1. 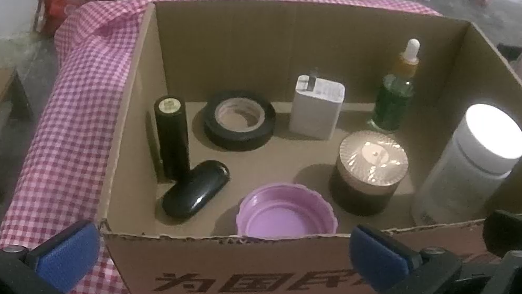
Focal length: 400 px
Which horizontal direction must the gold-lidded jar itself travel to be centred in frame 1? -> left
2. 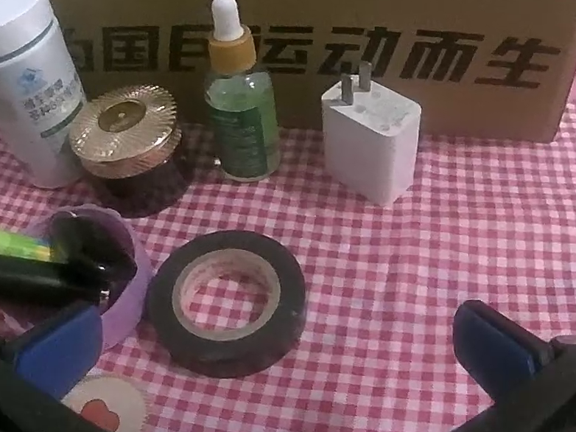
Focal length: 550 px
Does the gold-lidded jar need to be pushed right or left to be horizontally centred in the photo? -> right
